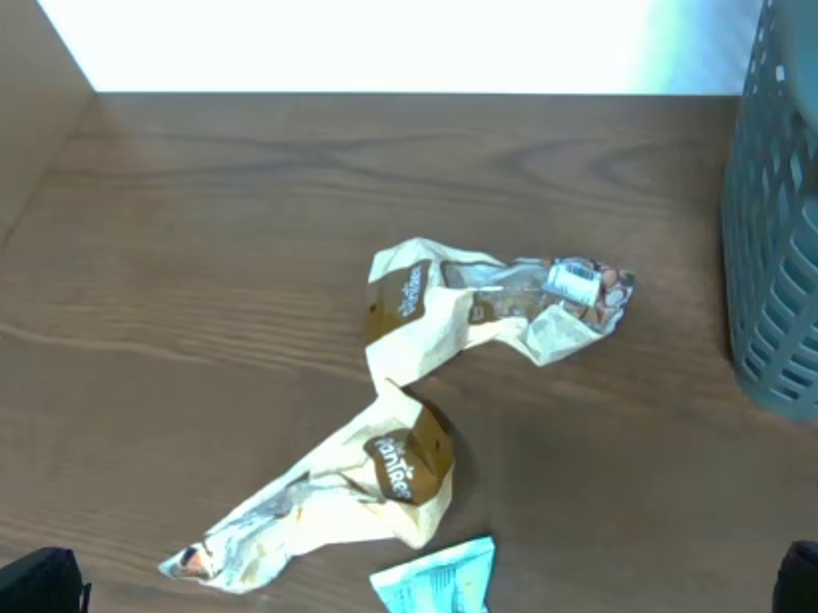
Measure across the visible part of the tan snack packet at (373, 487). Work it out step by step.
Physical size ≈ 17.5 cm
Edge pixels: (248, 590), (443, 430)
Size in the image = √((443 − 248)² + (590 − 430)²) = 252 px
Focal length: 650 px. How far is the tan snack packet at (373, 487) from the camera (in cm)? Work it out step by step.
Distance from the camera = focal length × physical size ÷ size in the image = 650 × 17.5 ÷ 252 = 45.1 cm
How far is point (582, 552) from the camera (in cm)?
44.2
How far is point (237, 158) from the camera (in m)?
0.695
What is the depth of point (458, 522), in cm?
46.6
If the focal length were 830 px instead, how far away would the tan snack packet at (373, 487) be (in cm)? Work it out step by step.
Distance from the camera = focal length × physical size ÷ size in the image = 830 × 17.5 ÷ 252 = 57.6 cm
